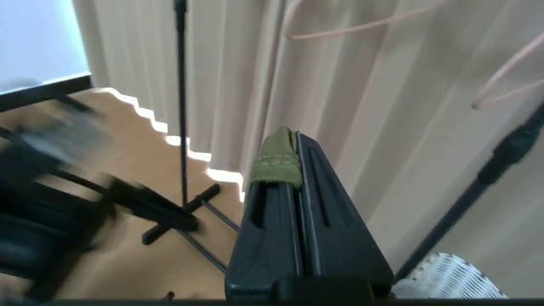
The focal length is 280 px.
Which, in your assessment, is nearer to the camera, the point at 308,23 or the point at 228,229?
the point at 308,23

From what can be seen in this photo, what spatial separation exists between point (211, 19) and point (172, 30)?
0.21 metres

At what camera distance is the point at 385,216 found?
0.92 meters

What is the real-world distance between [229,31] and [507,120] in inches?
29.57

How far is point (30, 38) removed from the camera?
146.3cm

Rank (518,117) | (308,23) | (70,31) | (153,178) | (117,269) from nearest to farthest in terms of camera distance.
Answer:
(518,117) → (308,23) → (117,269) → (153,178) → (70,31)

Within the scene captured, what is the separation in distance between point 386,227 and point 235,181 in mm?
630

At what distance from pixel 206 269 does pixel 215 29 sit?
0.81 m

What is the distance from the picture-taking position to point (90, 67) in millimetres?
1414

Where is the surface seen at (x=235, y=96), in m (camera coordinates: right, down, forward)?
(-0.129, -0.208, 0.981)

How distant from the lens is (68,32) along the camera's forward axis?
1.52 m

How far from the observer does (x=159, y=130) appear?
4.543 ft

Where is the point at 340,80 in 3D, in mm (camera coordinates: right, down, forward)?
(190, -207, 764)

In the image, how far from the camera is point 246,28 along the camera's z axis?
32.30 inches

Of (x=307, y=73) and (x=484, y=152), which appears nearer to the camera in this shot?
(x=484, y=152)

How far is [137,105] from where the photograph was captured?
1.39 metres

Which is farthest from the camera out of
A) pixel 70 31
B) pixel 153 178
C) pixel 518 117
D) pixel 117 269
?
pixel 70 31

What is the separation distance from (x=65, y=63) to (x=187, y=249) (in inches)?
55.53

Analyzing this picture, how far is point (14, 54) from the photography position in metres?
1.48

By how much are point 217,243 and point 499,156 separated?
0.88 m

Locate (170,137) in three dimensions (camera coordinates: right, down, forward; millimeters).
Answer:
(-494, -88, 1352)

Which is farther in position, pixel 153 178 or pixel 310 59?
pixel 153 178

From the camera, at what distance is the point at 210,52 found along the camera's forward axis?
38.67 inches
